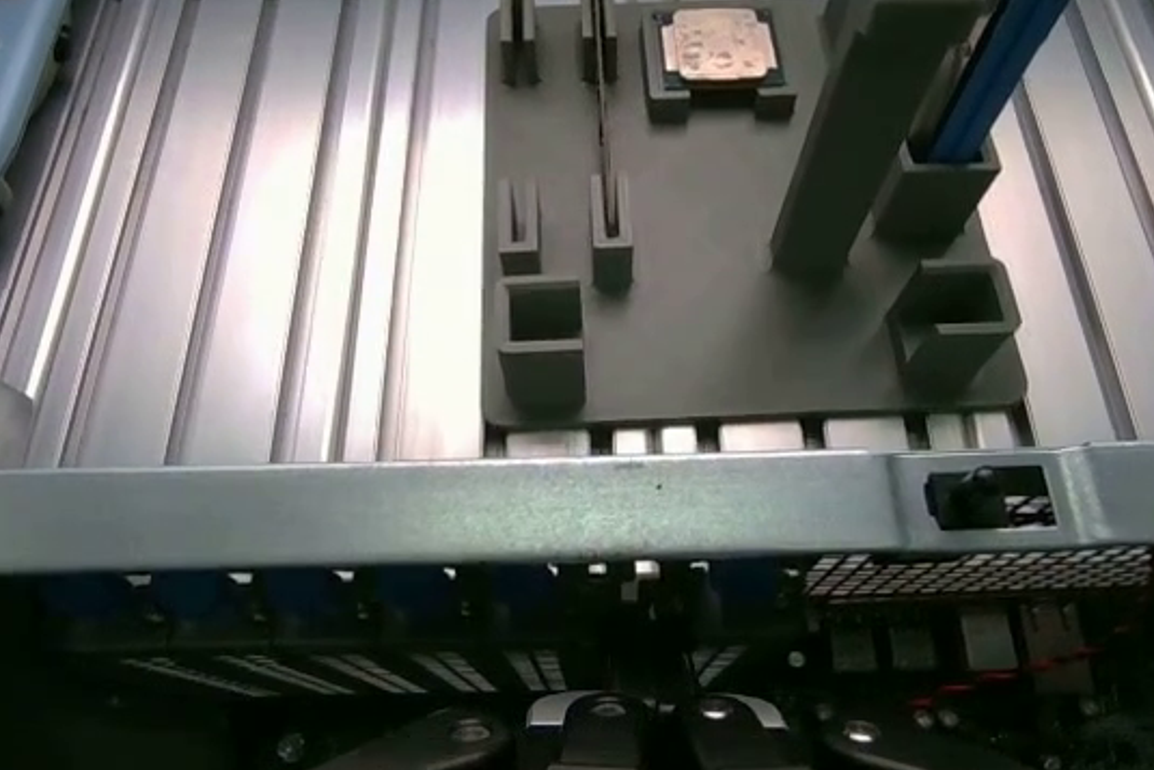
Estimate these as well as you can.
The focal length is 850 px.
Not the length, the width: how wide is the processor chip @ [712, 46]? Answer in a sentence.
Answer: The estimated width of the processor chip @ [712, 46] is 50 millimetres.
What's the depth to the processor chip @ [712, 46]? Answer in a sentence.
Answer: Relative to the camera, the processor chip @ [712, 46] sits at a depth of 387 millimetres.
